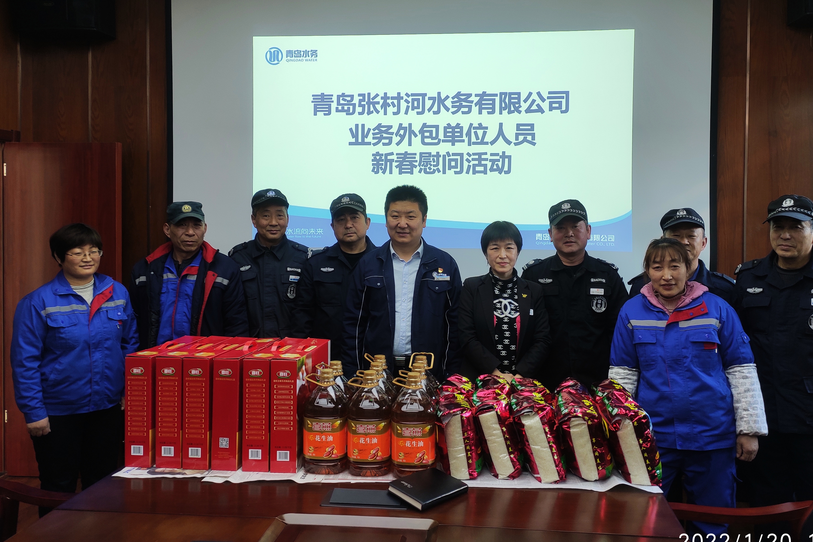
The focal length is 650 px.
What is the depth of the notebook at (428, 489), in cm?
204.0
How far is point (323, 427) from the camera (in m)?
2.18
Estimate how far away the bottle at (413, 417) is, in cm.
222.2
